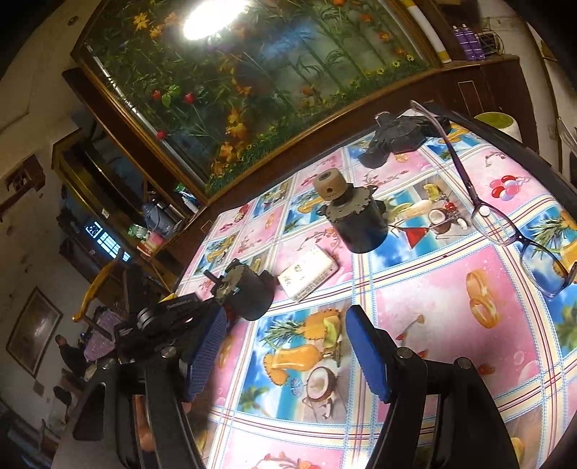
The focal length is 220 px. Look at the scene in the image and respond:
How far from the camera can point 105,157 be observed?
1797mm

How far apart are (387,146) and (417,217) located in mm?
194

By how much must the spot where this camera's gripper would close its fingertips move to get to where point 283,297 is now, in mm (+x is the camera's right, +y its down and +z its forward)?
(-3, 26, 154)

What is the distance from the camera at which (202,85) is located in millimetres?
1020

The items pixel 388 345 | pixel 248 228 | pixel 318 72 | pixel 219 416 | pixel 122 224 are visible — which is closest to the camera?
pixel 388 345

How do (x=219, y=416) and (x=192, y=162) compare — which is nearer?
(x=219, y=416)

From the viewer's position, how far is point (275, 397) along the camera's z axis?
0.182 metres

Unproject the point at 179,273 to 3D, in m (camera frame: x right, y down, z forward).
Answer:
(-1.143, 0.263, 2.208)

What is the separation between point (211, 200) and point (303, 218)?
4.274ft

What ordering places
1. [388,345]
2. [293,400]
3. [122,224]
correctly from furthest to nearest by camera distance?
1. [122,224]
2. [293,400]
3. [388,345]

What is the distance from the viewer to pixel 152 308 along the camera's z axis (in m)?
0.211

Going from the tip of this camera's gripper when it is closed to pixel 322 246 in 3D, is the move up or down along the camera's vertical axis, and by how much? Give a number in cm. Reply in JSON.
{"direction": "up", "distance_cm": 4.0}

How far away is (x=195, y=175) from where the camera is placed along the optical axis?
4.983 feet

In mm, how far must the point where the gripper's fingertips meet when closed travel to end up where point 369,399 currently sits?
101

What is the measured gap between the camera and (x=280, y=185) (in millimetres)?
628

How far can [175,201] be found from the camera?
63.56 inches

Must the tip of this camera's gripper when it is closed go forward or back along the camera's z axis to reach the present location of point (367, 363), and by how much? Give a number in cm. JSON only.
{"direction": "back", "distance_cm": 4.9}

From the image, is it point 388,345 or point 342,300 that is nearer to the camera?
point 388,345

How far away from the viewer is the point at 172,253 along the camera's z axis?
179.8 cm

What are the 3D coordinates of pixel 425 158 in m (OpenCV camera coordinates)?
(0.224, -0.144, 0.280)

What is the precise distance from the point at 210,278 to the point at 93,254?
4021 mm

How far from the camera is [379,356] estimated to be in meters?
0.073

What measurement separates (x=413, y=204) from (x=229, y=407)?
0.329 m

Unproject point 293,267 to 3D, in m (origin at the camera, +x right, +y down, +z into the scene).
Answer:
(0.011, 0.023, 0.276)

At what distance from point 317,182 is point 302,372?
19.5 cm

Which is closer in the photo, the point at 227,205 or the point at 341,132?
the point at 341,132

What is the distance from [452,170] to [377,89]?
1054 millimetres
